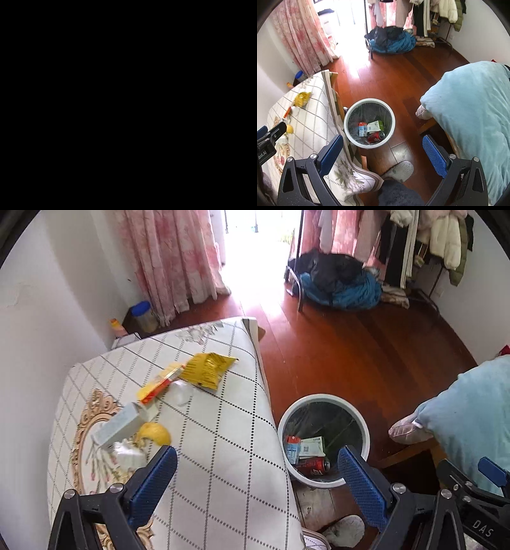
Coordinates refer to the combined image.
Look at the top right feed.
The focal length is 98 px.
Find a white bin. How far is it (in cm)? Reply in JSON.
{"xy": [390, 114], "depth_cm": 46.0}
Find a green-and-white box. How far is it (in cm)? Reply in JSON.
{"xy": [375, 125], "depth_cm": 60.1}
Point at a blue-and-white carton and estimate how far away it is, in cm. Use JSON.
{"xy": [362, 129], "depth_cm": 56.4}
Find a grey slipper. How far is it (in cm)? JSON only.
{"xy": [399, 170], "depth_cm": 49.7}
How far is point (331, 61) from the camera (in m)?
1.140
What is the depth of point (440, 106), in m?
0.254
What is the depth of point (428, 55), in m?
1.090
